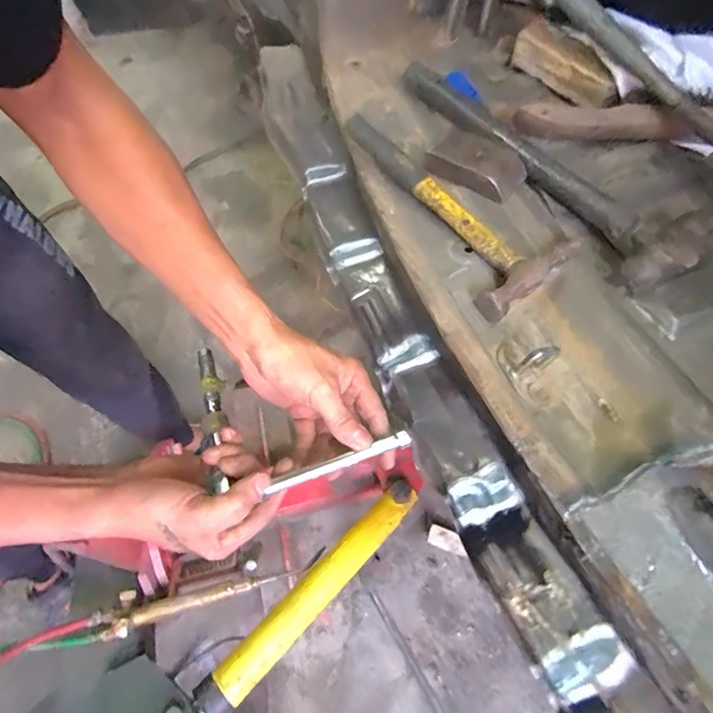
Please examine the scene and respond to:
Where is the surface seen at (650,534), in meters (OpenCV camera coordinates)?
(0.242, 0.147, 0.349)

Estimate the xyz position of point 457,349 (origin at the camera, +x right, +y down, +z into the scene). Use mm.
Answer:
(81, -6, 341)

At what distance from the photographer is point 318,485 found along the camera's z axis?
31.31 inches

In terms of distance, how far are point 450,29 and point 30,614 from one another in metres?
1.36

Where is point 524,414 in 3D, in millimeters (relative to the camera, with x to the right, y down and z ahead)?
(128, 44, 321)

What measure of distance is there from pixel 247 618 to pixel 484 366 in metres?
0.85

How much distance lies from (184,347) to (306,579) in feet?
2.64

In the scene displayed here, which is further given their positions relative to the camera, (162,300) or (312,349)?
(162,300)

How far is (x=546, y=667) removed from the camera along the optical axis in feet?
0.91

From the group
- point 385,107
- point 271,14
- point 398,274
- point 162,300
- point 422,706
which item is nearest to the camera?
point 398,274

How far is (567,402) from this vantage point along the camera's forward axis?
0.35 metres

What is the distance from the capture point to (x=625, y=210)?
1.329 feet

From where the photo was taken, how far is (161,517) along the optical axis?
303mm

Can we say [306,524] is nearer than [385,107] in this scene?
No

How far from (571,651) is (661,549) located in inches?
5.23

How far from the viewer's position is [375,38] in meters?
0.55

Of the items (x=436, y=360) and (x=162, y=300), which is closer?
(x=436, y=360)

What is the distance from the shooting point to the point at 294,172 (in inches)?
20.79

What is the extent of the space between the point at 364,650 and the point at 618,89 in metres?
1.03

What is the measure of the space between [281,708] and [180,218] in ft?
2.96

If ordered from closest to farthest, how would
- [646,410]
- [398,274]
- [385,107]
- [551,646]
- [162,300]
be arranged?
1. [551,646]
2. [646,410]
3. [398,274]
4. [385,107]
5. [162,300]

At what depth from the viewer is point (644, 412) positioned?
334mm

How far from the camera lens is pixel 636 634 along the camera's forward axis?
0.28 meters
